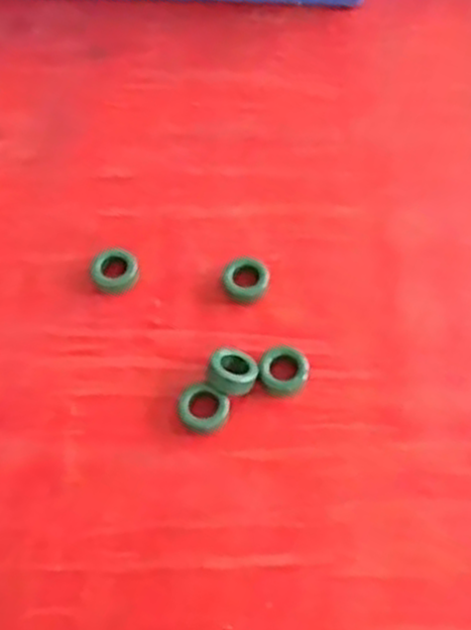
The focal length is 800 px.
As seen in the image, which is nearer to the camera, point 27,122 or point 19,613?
point 19,613

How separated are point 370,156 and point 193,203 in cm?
13.9

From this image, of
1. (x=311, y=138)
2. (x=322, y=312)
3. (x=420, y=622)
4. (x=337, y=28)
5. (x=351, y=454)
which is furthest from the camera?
(x=337, y=28)

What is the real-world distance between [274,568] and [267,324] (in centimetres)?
15.6

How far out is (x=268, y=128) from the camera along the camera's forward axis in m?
0.61

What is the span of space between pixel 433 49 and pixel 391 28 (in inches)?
1.60

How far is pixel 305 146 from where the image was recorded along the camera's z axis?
603 mm

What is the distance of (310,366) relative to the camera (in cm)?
50.7

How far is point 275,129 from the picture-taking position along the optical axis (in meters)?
0.61

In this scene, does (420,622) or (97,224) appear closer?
(420,622)

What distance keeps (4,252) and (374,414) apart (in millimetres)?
280

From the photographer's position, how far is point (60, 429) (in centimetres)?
49.4

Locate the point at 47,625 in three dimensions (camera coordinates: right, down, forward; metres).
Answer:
(-0.102, 0.169, 0.447)

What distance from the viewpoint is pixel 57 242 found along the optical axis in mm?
571

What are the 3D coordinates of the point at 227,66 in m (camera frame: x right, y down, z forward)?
(-0.006, -0.203, 0.649)

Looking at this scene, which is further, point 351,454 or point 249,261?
point 249,261

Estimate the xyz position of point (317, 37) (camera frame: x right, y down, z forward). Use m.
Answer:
(0.069, -0.233, 0.667)

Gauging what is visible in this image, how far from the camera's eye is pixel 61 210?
0.58 metres

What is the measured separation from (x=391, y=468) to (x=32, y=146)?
1.169 feet

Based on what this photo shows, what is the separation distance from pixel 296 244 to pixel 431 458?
0.567ft

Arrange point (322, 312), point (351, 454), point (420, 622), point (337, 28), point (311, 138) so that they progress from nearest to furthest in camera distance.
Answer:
point (420, 622), point (351, 454), point (322, 312), point (311, 138), point (337, 28)

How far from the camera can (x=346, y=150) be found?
1.970ft

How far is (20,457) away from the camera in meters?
0.49
